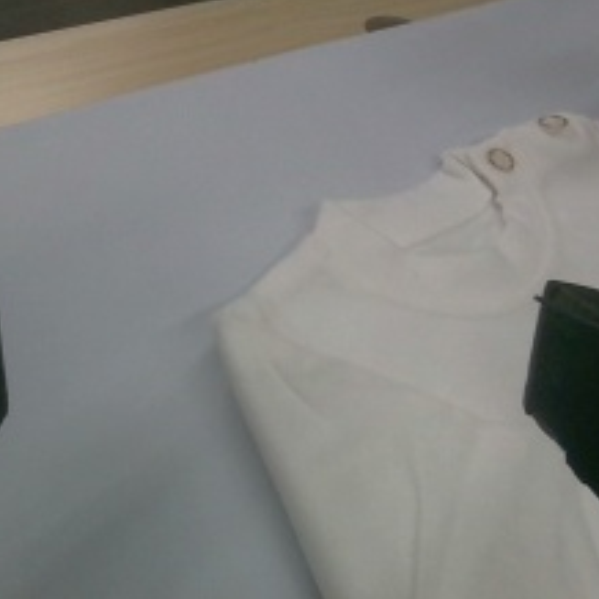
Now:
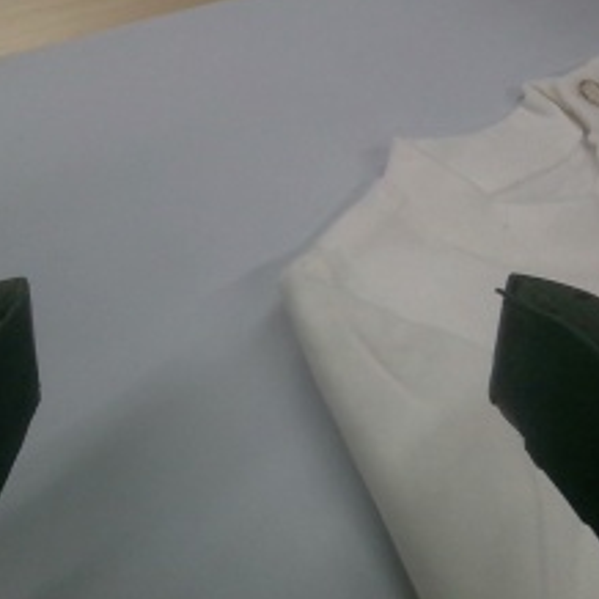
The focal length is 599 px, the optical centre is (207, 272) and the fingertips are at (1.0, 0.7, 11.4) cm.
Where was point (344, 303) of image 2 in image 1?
[268, 340]
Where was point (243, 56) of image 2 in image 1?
[199, 129]
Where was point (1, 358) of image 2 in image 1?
out of view
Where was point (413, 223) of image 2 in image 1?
[335, 273]
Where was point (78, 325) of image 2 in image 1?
[37, 363]
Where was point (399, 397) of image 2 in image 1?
[310, 418]
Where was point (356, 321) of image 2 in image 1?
[277, 355]
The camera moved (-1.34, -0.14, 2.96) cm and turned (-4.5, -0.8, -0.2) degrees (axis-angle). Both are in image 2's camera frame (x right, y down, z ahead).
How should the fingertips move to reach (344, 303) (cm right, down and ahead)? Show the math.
In image 1: (268, 340)
Lens distortion: small
Corrected for the turn = (268, 340) rotated by (4.5, 0.8, 0.2) degrees = (276, 293)
Shift in x = 276 - 344 = -68 px
Pixels from centre = 276 - 207 = 69 px
Depth = (focal length * move right - pixels from centre * move ahead) / shift = (599 * (-1.34) - 69 * 2.96) / (-68) = (-802.66 - 204.24) / (-68) = -1006.9 / (-68) = 14.8 cm
Right of the camera = (x - centre x) * depth / focal length = (344 - 207) * 14.8 / 599 = 3.4 cm
Down from the camera = (y - centre y) * depth / focal length = (303 - 272) * 14.8 / 599 = 0.8 cm
From the fingertips = (right, down, depth) - fingertips = (3.4, 0.8, 14.8) - (1.0, 0.7, 11.4) = (2.4, 0.1, 3.4) cm
Would closing now pinch that exact spot? no
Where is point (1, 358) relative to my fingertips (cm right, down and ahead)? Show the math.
In image 1: out of view, so can't triangulate
Depth by eye ~ 8.2 cm
Right of the camera = (x - centre x) * depth / focal length = (1 - 207) * 8.2 / 599 = -2.8 cm
Down from the camera = (y - centre y) * depth / focal length = (358 - 272) * 8.2 / 599 = 1.2 cm
From the fingertips = (right, down, depth) - fingertips = (-2.8, 1.2, 8.2) - (1.0, 0.7, 11.4) = (-3.8, 0.5, -3.2) cm
Would closing now pinch that exact spot? maybe
